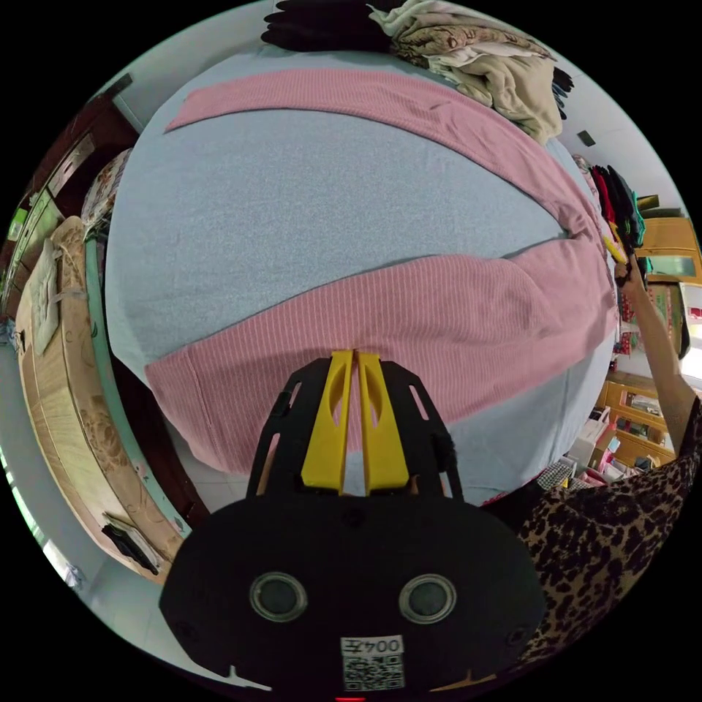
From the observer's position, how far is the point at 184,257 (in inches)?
4.86

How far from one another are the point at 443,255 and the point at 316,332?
12.6 centimetres

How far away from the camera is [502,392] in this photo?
0.189m

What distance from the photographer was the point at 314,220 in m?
0.140

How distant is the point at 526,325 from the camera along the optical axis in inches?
7.00

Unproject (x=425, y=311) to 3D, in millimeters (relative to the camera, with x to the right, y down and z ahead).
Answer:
(57, -37, 156)

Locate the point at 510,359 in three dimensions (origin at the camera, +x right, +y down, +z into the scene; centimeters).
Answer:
(16.6, 0.2, 18.4)

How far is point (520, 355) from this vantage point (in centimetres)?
18.6

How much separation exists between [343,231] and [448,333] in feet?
0.391

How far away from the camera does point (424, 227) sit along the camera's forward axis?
15.6 centimetres

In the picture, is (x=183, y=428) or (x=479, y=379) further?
(x=479, y=379)

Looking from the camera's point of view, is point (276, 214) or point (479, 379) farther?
point (479, 379)

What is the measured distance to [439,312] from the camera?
15.9 centimetres

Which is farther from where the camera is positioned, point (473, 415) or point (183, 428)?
point (473, 415)

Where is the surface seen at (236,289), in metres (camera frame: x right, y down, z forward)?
(-0.088, -0.051, 0.136)

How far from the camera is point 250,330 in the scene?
0.137 metres

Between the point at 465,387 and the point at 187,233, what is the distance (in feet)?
0.929

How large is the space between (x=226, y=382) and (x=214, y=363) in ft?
0.055

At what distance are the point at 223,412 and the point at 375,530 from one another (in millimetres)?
145

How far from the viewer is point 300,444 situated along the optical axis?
0.234 feet

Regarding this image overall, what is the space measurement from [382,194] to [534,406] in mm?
309
